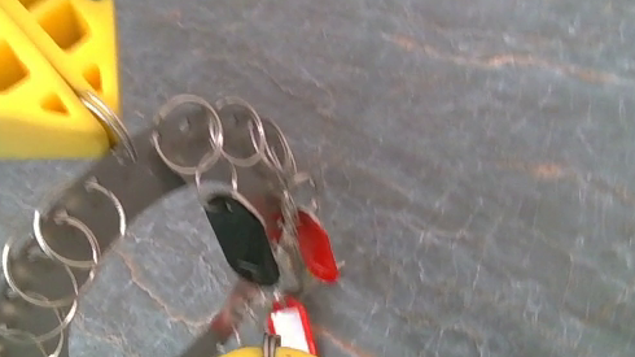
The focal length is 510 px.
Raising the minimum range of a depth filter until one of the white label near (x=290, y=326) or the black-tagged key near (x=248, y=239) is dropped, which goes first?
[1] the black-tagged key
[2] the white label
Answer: 1
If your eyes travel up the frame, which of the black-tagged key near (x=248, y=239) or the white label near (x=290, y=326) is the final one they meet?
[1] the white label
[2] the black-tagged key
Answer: 2
